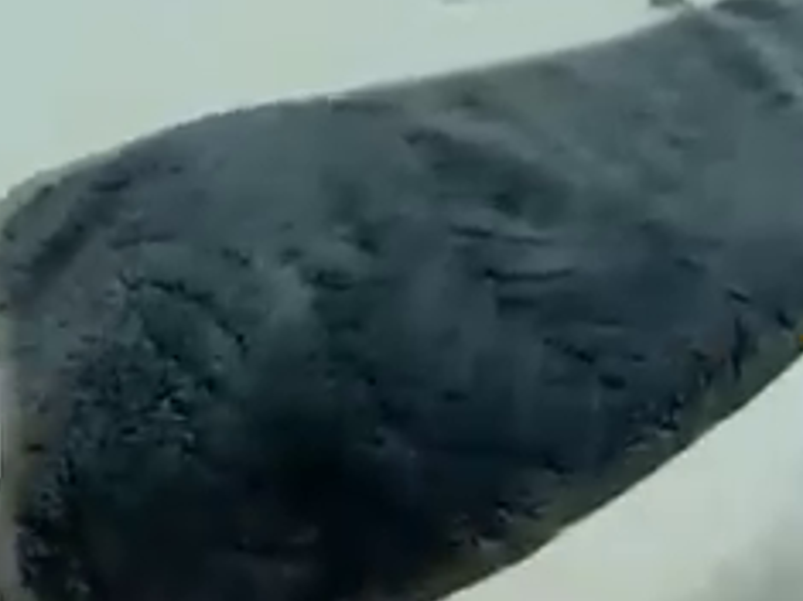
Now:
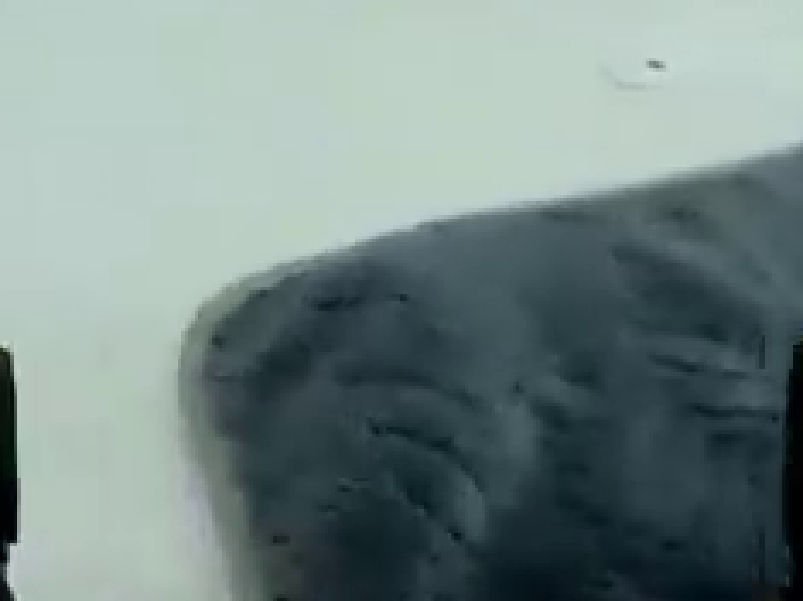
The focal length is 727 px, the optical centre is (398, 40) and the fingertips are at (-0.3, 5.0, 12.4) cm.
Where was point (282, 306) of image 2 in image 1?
[69, 196]
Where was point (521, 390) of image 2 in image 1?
[295, 255]
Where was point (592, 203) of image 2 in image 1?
[389, 92]
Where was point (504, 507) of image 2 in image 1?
[265, 359]
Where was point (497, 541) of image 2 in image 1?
[255, 391]
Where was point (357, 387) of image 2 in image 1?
[119, 251]
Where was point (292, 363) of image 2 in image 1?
[69, 243]
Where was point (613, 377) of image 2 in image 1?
[394, 241]
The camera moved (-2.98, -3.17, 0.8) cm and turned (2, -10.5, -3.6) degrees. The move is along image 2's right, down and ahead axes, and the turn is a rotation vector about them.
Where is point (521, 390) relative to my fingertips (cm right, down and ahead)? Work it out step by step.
Match in image 1: (295, 255)
Lens distortion: too large to triangulate
Depth ≈ 17.8 cm
Right of the camera ≈ 3.3 cm
Down from the camera ≈ 9.5 cm
From the fingertips = (right, down, depth) - fingertips = (3.3, 9.5, 17.8) - (-0.3, 5.0, 12.4) = (3.6, 4.5, 5.4) cm
Between the fingers? no
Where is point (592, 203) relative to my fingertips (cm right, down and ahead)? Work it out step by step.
Match in image 1: (389, 92)
Lens distortion: too large to triangulate
Depth ≈ 27.0 cm
Right of the camera ≈ 7.6 cm
Down from the camera ≈ 6.3 cm
From the fingertips = (right, down, depth) - fingertips = (7.6, 6.3, 27.0) - (-0.3, 5.0, 12.4) = (7.9, 1.3, 14.6) cm
Between the fingers? no
